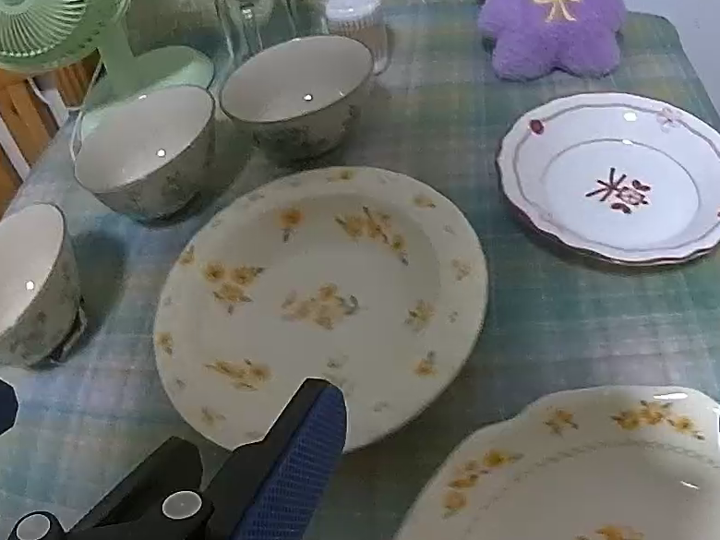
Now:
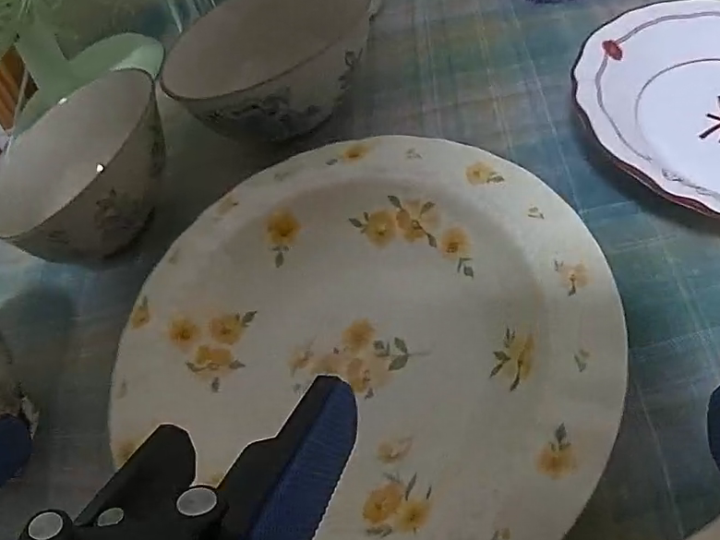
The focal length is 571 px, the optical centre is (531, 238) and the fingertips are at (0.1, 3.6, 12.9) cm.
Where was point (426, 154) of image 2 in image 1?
[392, 183]
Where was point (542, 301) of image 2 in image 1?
[439, 282]
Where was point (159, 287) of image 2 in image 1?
[202, 241]
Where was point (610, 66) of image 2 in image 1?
[531, 139]
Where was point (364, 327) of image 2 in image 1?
[332, 287]
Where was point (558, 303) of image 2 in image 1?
[448, 284]
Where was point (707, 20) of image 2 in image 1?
[617, 110]
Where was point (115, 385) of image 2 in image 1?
[162, 299]
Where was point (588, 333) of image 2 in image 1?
[461, 303]
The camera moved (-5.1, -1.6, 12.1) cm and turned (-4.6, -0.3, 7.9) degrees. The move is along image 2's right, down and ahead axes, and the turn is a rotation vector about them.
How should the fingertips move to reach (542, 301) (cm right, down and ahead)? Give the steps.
In image 1: (439, 282)
Lens distortion: small
Without the rotation = (439, 282) rotated by (4.6, 0.3, -7.9) degrees = (446, 248)
Disparity in x = 446 - 542 = -96 px
Pixels from centre = 446 - 531 = -85 px
Depth = (focal length × move right - pixels from centre × move ahead) / disparity = (571 × (-5.1) - (-85) × 12.1) / (-96) = (-2912.1 - (-1028.5)) / (-96) = -1883.6 / (-96) = 19.6 cm
Right of the camera = (x - centre x) × depth / focal length = (542 - 531) × 19.6 / 571 = 0.4 cm
Down from the camera = (y - centre y) × depth / focal length = (301 - 238) × 19.6 / 571 = 2.2 cm
From the fingertips = (right, down, depth) - fingertips = (0.4, 2.2, 19.6) - (0.1, 3.6, 12.9) = (0.3, -1.4, 6.7) cm
Would the fingertips close on that exact spot? no
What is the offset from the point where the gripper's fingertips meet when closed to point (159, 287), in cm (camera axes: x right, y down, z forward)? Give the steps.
In image 1: (202, 241)
Lens distortion: large, but it has little effect on this depth
Without the rotation = (202, 241) rotated by (4.6, 0.3, -7.9) degrees = (206, 240)
Disparity in x = 206 - 159 = 47 px
Pixels from centre = 206 - 531 = -325 px
Depth = (focal length × move right - pixels from centre × move ahead) / disparity = (571 × (-5.1) - (-325) × 12.1) / 47 = (-2912.1 - (-3932.5)) / 47 = 1020.4 / 47 = 21.7 cm
Right of the camera ≈ -16.8 cm
Down from the camera ≈ 2.2 cm
From the fingertips = (right, down, depth) - fingertips = (-16.8, 2.2, 21.7) - (0.1, 3.6, 12.9) = (-16.9, -1.4, 8.8) cm
Would the fingertips close on that exact spot? no
